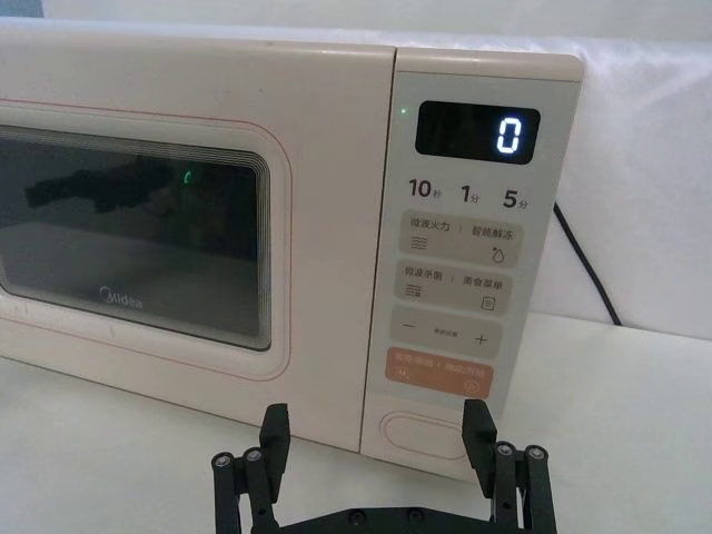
Give me the depth of the point at (39,59). In inches, please.
~9.7 inches
What distance is the point at (584,99) from the camera at? In inches, please.
~17.1 inches
Check which of the point at (306,303) and the point at (363,135) is farther from the camera.
the point at (306,303)
Looking at this photo, is the point at (327,169) or the point at (248,254) farther from where the picture was taken?
the point at (248,254)
The point at (417,411) is how far from the camera? In inches, please.
~10.2 inches
Using depth, how far is the point at (306,303) from the point at (327,169)? In inches, please.
~3.1 inches
